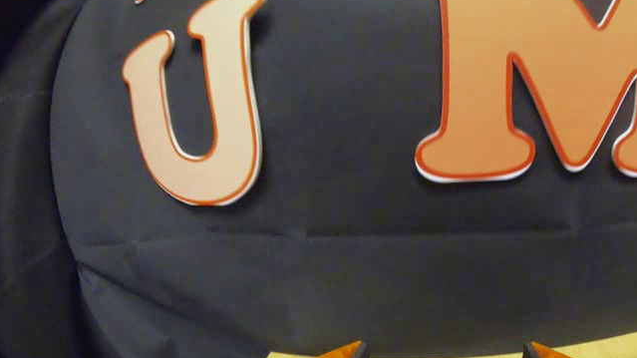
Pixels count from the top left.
Input: The spot at (374,344) and the spot at (536,200): which one is nearer to the camera?
Output: the spot at (536,200)
Input: The spot at (430,274) and the spot at (426,181): which one is nearer to the camera?
Output: the spot at (426,181)
Input: The spot at (280,261) and the spot at (473,21): which one is nearer to the camera?
Output: the spot at (473,21)
Input: What's the as-the-crow-flies distance from the spot at (224,304) to the spot at (473,21)? Report lengths in centimetres.
Output: roughly 58.8 cm
